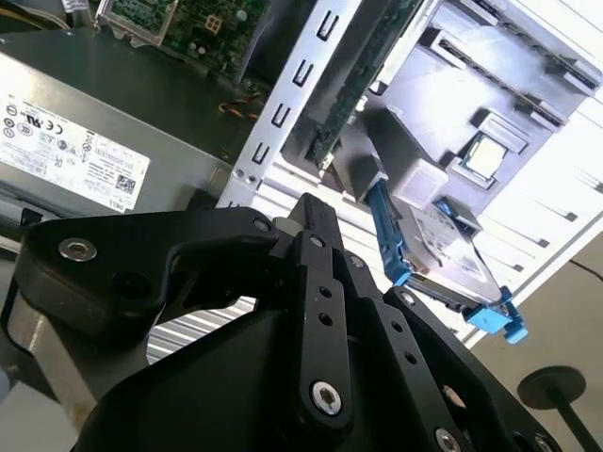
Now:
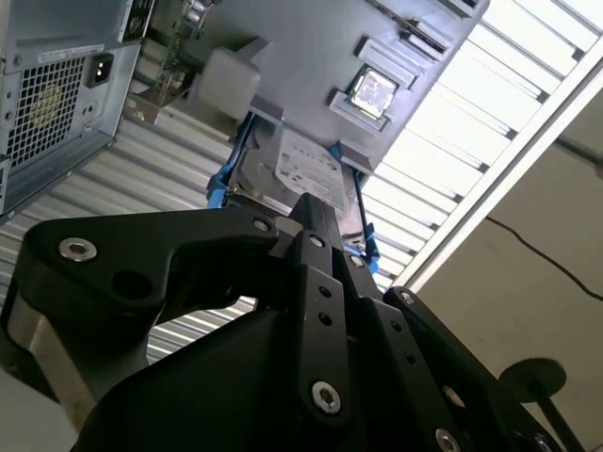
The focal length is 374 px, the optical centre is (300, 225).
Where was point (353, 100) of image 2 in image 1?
[468, 164]
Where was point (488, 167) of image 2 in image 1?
[576, 216]
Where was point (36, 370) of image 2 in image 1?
on the gripper
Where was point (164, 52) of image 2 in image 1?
hidden
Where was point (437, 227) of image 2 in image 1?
[521, 268]
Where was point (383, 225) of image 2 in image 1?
hidden
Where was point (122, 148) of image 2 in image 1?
hidden
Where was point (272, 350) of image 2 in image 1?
on the gripper
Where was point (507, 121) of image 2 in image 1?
[597, 176]
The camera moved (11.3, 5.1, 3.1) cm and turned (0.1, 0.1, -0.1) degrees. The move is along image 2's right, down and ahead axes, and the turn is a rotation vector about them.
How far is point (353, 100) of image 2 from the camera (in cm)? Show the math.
Same point in image 1: (468, 164)
Lens distortion: small
With the camera's turn undone = (468, 164) rotated by (-0.1, -0.1, 0.1) degrees = (467, 165)
Disparity in x = 467 - 353 = 114 px
Pixels from centre = 467 - 300 = 167 px
Depth = (focal length * move right - pixels from centre * move ahead) / disparity = (374 * 11.3 - 167 * 3.1) / 114 = (4226.2 - 517.7) / 114 = 3708.5 / 114 = 32.5 cm
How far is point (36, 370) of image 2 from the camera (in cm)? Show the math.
Same point in image 1: it moves with the camera, so can't triangulate
Depth by eye: about 7.3 cm
